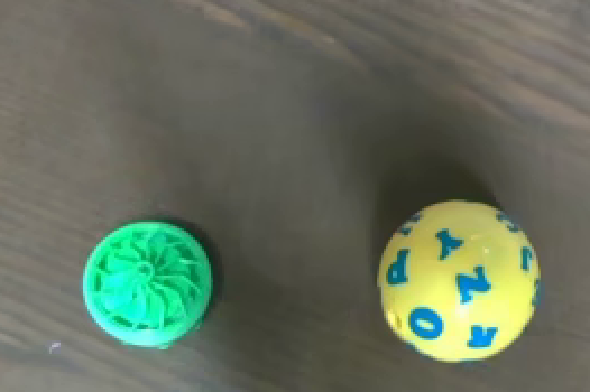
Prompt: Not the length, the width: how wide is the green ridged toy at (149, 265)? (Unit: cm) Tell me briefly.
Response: In reality, the green ridged toy at (149, 265) is 5.1cm wide.

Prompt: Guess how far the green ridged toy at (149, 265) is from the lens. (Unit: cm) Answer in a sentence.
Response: From where the picture was taken, the green ridged toy at (149, 265) is about 29.5cm away.

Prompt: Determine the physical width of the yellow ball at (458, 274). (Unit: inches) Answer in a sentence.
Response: From the image, the width of the yellow ball at (458, 274) is estimated at 2.4in.

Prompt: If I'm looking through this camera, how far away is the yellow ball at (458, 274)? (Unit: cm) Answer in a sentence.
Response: In camera coordinates, the yellow ball at (458, 274) has a depth of 26.9cm.

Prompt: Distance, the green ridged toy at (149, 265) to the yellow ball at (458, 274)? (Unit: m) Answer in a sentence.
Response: The segment joining the green ridged toy at (149, 265) and the yellow ball at (458, 274) has a length of 0.123m.

